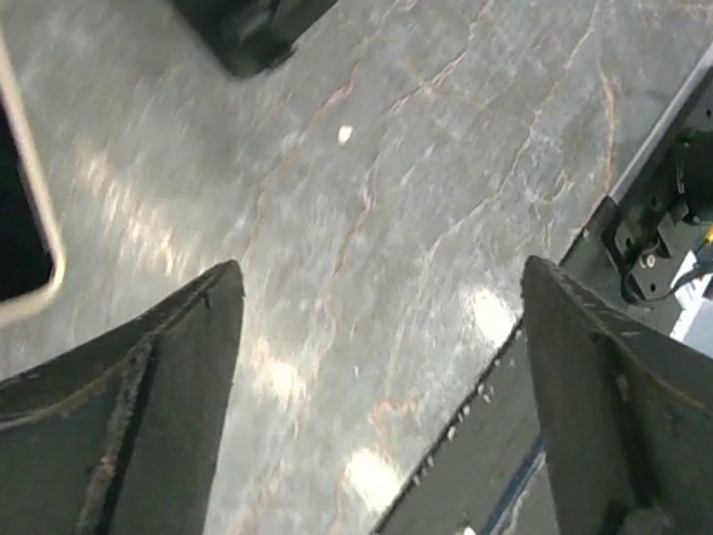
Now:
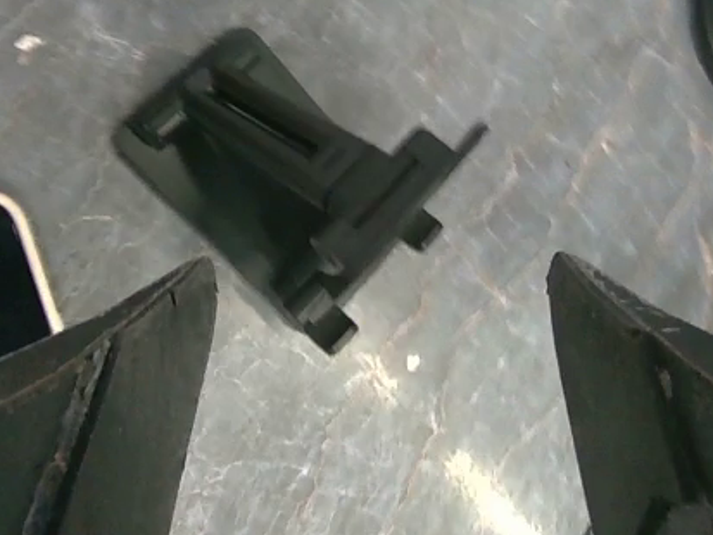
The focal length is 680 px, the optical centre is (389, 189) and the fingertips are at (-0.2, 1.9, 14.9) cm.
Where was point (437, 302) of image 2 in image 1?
[367, 81]
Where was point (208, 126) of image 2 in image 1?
out of view
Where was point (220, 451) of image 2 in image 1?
[152, 189]
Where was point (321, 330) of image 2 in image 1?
[257, 44]
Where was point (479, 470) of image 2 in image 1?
[410, 254]
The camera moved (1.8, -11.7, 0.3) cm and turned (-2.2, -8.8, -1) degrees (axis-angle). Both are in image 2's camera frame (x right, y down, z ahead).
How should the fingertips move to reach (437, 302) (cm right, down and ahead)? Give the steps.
In image 1: (367, 81)
Lens distortion: small
With the camera's turn undone = (367, 81) rotated by (2.2, 8.8, 1) degrees = (474, 54)
Parallax in y = 54 - 302 = -248 px
Pixels from centre = 54 - 189 = -135 px
Depth = (focal length × move down - pixels from centre × move ahead) / parallax = (680 × (-11.7) - (-135) × 0.3) / (-248) = (-7956 - (-40.5)) / (-248) = -7915.5 / (-248) = 31.9 cm
Right of the camera = (x - centre x) × depth / focal length = (437 - 389) × 31.9 / 680 = 2.3 cm
Down from the camera = (y - centre y) × depth / focal length = (302 - 189) × 31.9 / 680 = 5.3 cm
Offset = (right, down, depth) - fingertips = (2.3, 5.3, 31.9) - (-0.2, 1.9, 14.9) = (2.5, 3.4, 17.0) cm
Between the fingers? no
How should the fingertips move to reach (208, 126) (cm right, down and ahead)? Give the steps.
In image 1: out of view, so can't triangulate
Estimated depth ≈ 23.4 cm
Right of the camera = (x - centre x) × depth / focal length = (208 - 389) × 23.4 / 680 = -6.2 cm
Down from the camera = (y - centre y) × depth / focal length = (126 - 189) × 23.4 / 680 = -2.2 cm
Offset = (right, down, depth) - fingertips = (-6.2, -2.2, 23.4) - (-0.2, 1.9, 14.9) = (-6.0, -4.1, 8.5) cm
Between the fingers? no
